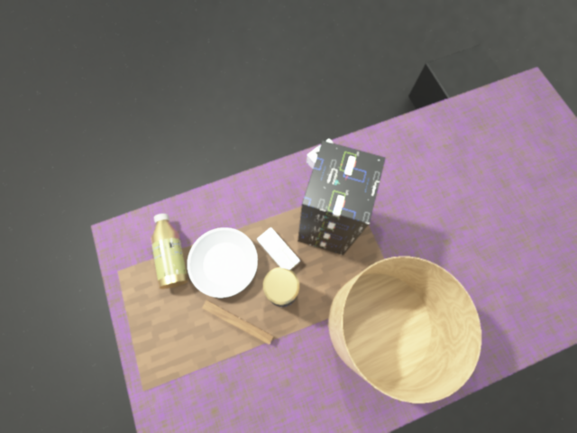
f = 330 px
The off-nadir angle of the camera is 18 degrees.
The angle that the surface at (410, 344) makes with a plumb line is 90 degrees.
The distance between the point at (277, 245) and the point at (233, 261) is 10.3 cm.
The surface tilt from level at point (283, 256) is 0 degrees.
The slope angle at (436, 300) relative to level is 90 degrees.
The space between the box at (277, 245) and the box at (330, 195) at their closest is 2.8 cm.
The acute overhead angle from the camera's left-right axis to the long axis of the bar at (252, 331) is 27 degrees.
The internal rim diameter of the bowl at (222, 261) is 13.9 cm.
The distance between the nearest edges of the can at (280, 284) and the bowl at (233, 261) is 3.3 cm.
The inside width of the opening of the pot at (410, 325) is 21.3 cm.
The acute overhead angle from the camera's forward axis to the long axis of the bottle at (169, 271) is 16 degrees.
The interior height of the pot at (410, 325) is 18.3 cm.
